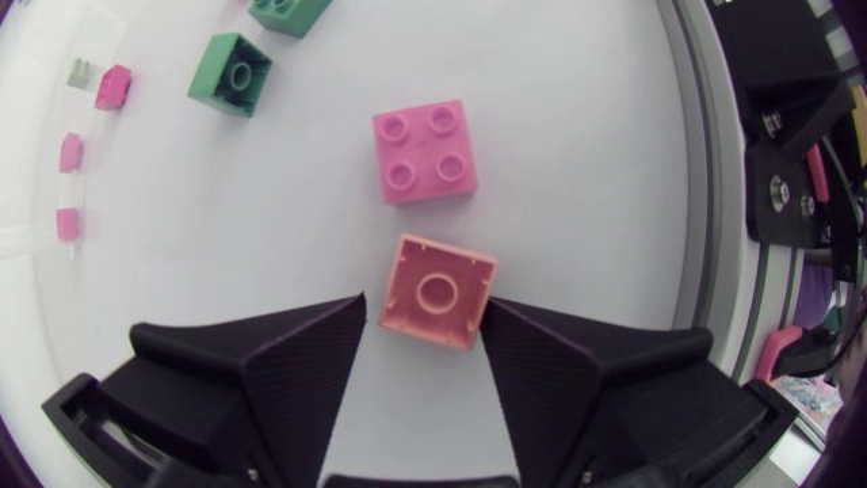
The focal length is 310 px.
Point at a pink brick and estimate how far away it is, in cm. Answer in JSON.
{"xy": [423, 134], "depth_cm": 9.7}
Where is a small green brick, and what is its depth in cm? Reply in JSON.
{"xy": [233, 69], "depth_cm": 10.5}
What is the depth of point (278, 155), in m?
0.125
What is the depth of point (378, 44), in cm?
12.0
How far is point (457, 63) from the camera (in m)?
0.116
